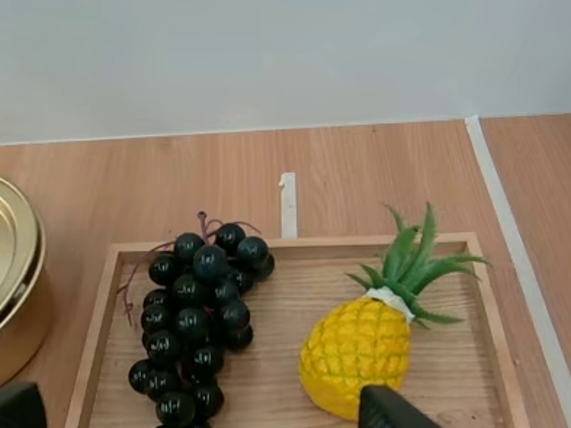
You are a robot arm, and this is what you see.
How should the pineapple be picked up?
Grip it gently around its yellow body rather than by the leaves.
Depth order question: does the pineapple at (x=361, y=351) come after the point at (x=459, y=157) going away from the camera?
No
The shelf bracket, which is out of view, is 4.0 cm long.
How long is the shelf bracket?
4.0 cm
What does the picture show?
A bunch of dark grapes and a yellow pineapple, both artificial-looking, lie in a shallow wooden tray on a wood-grain surface, with part of a gold-coloured container at the left.
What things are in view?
Dark grapes, a yellow pineapple, a wooden tray, part of a gold-coloured round container, and pale strips on the wood-grain surface.
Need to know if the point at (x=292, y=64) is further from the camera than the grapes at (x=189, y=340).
Yes
